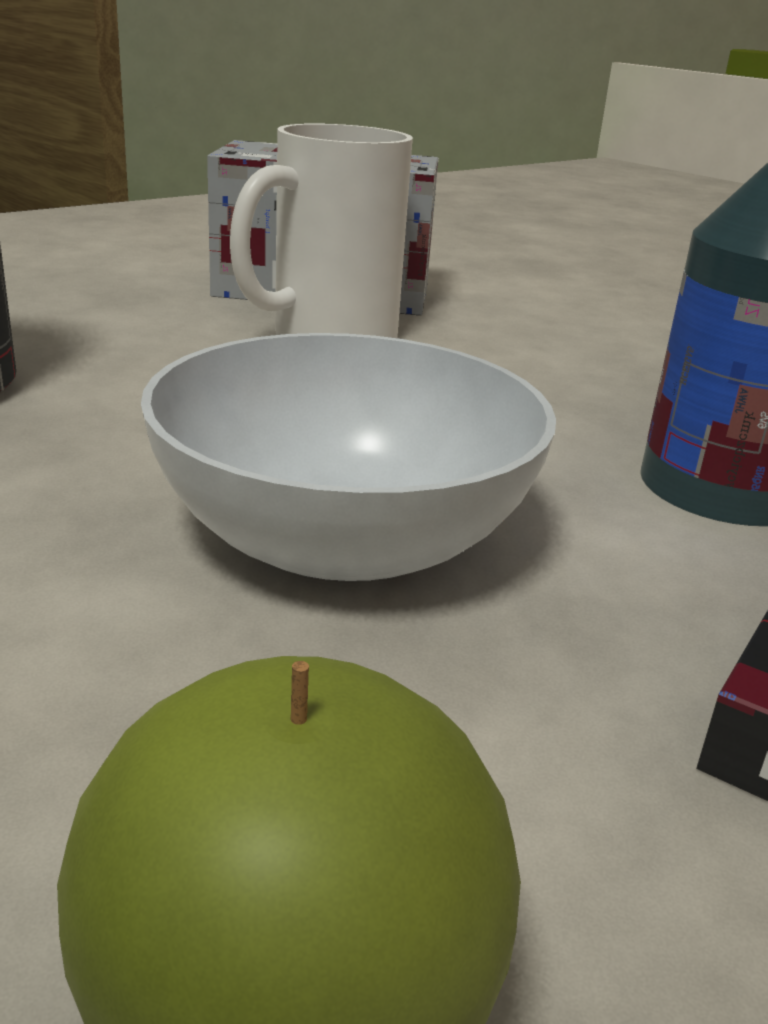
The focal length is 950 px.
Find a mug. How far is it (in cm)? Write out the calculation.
Pixel: (330, 229)
Edge pixels: (231, 223), (404, 236)
Size in pixels = √((404 - 231)² + (236 - 223)²) = 173 px
True size ≈ 9.2 cm
Depth = focal length × true size / size in pixels = 950 × 9.2 / 173 = 50.5 cm
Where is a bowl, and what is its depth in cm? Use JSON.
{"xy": [346, 440], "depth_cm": 37.1}
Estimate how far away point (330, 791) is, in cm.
13.5
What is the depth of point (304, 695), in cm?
14.1
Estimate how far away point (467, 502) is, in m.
0.27
